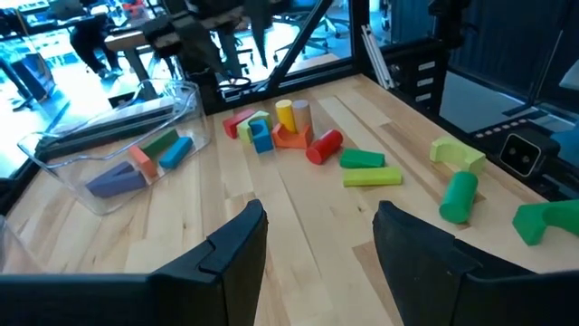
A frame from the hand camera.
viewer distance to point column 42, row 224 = 449 millimeters.
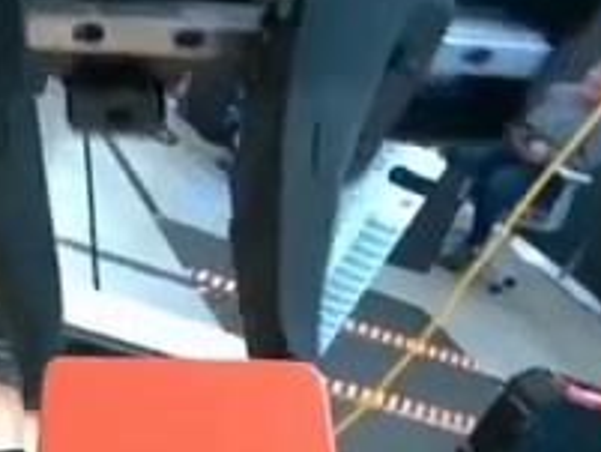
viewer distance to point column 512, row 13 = 223 millimeters.
